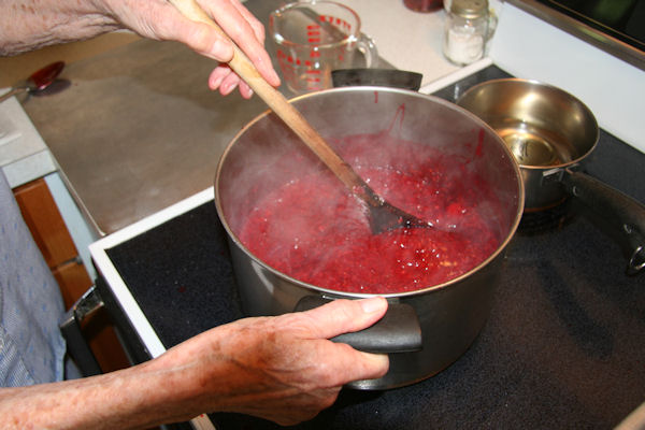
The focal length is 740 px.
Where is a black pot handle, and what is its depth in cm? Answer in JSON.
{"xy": [382, 331], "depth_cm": 55.6}
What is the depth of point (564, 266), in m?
0.792
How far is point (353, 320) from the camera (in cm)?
55.8
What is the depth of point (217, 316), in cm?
76.7
